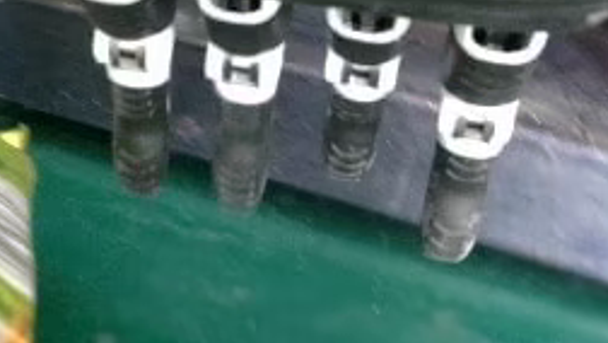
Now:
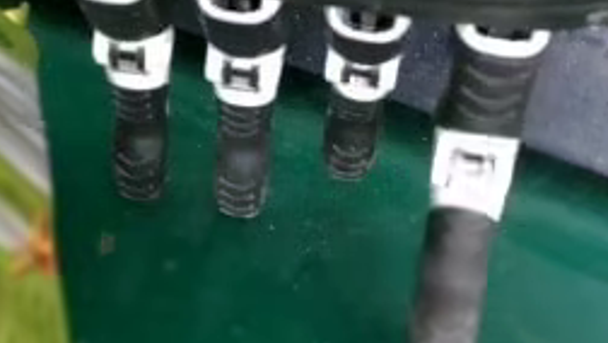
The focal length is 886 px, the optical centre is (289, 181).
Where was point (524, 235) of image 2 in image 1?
[478, 322]
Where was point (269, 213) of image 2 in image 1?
[248, 313]
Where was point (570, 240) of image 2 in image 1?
[519, 324]
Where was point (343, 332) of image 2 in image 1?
out of view
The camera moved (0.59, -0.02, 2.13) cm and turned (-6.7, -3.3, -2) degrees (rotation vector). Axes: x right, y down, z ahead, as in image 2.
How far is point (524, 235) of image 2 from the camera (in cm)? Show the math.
Same point in image 1: (478, 322)
Lens distortion: small
With the camera's turn undone = (478, 322) rotated by (6.7, 3.3, 2) degrees = (526, 226)
Shift in y = 226 − 235 = -9 px, too small to triangulate
Estimated depth ≈ 19.2 cm
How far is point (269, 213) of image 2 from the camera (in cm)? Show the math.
Same point in image 1: (248, 313)
Lens distortion: small
With the camera's turn undone = (248, 313) rotated by (6.7, 3.3, 2) degrees = (297, 208)
Shift in x = 297 − 269 = 28 px
Pixels from centre = 297 − 289 = 8 px
Depth = (focal length × move right − pixels from centre × move ahead) ÷ shift = (886 × 0.59 − 8 × 2.13) ÷ 28 = (522.74 − 17.04) ÷ 28 = 505.7 ÷ 28 = 18.1 cm
